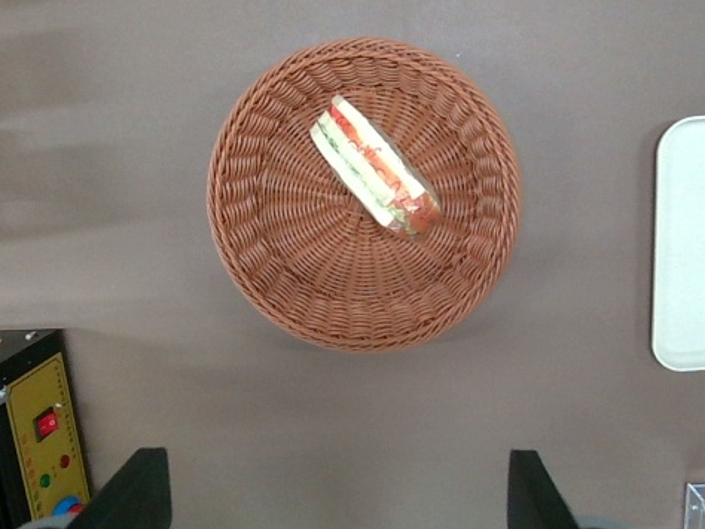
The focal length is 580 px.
<question>How far would my fingertips travel in a straight line to get to the sandwich?</question>
<answer>~34 cm</answer>
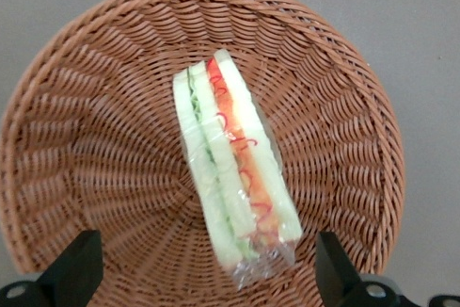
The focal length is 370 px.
<question>How far would my fingertips travel in a straight line to get to the basket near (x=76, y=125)?</question>
<answer>~19 cm</answer>
